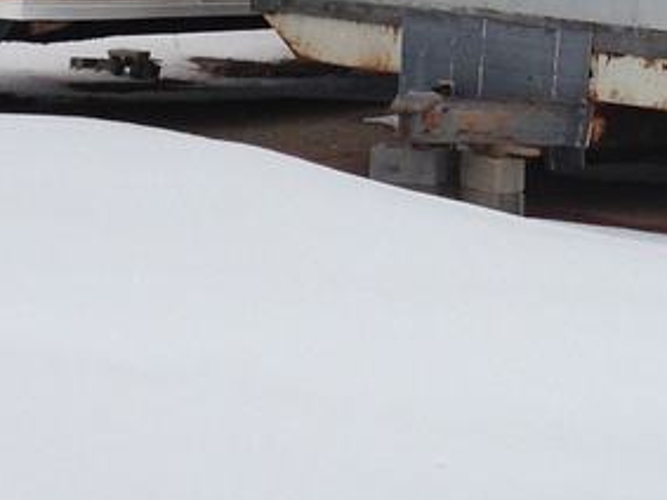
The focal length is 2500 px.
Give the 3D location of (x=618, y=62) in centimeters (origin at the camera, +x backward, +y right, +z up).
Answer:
(-1182, 136, 89)

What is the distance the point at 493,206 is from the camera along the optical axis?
447 inches

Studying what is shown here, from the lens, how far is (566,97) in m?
11.9

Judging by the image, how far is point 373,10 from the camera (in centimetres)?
1274

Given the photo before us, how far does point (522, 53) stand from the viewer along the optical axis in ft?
39.6

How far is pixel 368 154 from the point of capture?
1373cm

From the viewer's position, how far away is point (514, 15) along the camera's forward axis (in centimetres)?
1213

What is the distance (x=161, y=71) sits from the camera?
18.6m

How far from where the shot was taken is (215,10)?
15317 mm

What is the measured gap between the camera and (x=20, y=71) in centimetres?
1840
